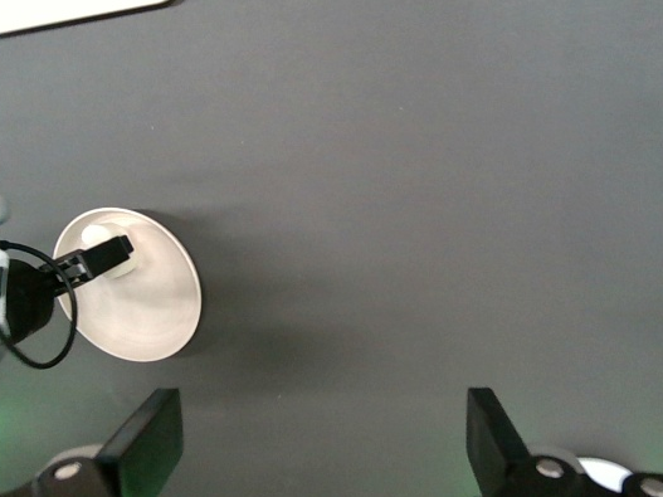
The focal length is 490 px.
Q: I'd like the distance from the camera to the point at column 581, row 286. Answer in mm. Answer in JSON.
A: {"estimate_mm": 503}
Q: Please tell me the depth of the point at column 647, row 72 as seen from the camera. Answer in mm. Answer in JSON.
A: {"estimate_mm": 429}
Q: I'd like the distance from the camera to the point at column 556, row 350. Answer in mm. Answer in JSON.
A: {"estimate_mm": 530}
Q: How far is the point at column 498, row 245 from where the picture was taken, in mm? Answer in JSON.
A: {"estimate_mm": 508}
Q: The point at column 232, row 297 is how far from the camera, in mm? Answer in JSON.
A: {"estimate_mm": 597}
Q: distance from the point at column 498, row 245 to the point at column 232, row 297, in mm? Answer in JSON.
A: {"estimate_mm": 316}
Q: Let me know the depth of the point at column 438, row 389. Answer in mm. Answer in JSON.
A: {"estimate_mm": 576}
